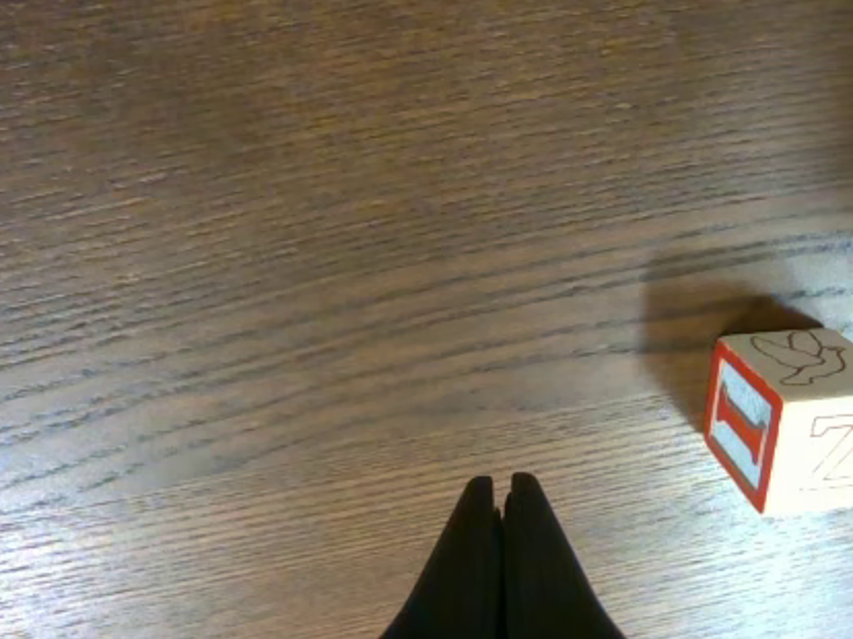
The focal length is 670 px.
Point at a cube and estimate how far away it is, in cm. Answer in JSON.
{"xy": [806, 419], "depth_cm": 13.5}
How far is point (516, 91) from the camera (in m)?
0.133
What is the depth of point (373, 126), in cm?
13.0
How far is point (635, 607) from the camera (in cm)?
18.7
